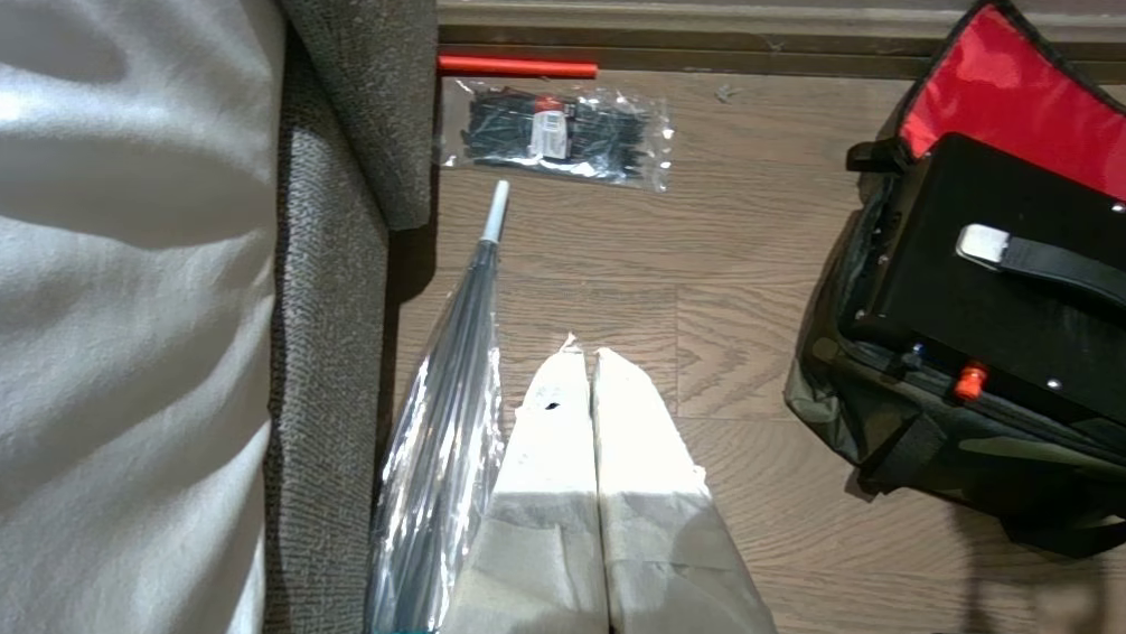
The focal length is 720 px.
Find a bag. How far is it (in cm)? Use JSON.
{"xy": [930, 444], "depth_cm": 56.6}
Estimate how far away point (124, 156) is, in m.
0.22
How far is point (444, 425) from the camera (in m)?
0.64
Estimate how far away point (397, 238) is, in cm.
72.9
